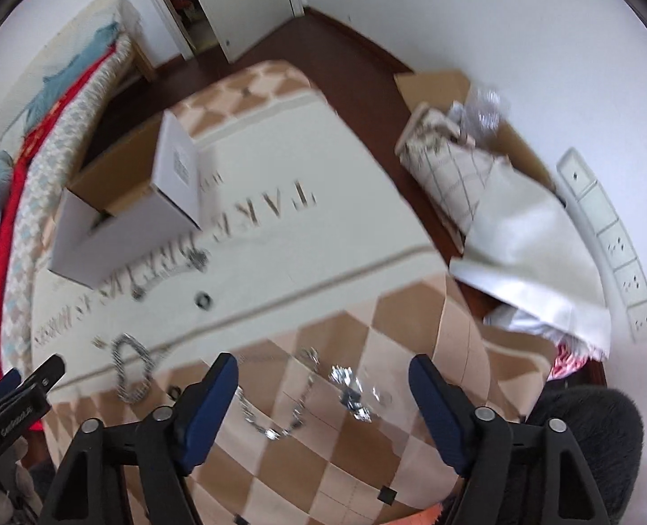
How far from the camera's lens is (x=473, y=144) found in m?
0.554

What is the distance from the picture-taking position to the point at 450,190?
0.507 m

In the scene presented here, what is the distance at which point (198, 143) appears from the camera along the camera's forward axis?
0.965 feet

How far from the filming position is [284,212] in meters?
0.235

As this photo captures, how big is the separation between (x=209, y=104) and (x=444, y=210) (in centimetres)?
50.2

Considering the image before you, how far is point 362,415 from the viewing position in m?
0.167

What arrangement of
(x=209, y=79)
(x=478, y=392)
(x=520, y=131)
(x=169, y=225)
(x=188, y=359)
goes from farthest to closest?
(x=209, y=79) > (x=520, y=131) > (x=169, y=225) > (x=188, y=359) > (x=478, y=392)

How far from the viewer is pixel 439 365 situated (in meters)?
0.172

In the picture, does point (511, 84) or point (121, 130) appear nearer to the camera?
point (511, 84)

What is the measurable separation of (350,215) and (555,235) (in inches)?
19.25

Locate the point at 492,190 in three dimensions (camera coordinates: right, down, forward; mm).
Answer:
(347, -156, 480)

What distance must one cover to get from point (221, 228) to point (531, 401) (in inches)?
12.51

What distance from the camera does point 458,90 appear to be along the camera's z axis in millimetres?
572

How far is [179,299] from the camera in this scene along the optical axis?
8.68 inches

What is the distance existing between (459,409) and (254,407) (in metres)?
0.157

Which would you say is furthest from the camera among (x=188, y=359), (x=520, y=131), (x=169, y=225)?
(x=520, y=131)

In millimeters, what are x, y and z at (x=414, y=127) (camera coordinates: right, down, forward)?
(213, -325, 577)

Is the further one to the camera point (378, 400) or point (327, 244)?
point (327, 244)

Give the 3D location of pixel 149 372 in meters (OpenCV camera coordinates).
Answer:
(-0.159, 0.097, 0.200)

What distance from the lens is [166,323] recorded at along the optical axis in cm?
21.4

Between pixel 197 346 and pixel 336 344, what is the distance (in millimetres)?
114

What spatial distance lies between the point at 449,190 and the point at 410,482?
513 mm

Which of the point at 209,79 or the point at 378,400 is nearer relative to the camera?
the point at 378,400
